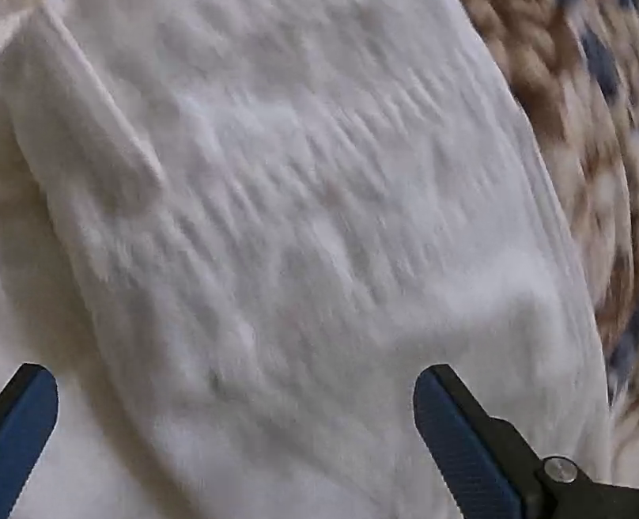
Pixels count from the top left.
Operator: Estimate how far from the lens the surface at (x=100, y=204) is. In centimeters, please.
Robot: 11.7 cm
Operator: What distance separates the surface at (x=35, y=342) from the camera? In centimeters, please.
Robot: 12.8 cm
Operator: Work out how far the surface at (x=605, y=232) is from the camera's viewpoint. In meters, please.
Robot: 0.262 m
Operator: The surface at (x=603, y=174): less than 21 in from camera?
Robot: yes
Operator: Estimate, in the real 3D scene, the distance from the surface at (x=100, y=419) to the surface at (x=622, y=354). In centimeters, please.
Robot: 33.1 cm
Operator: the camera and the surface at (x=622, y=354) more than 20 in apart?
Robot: no
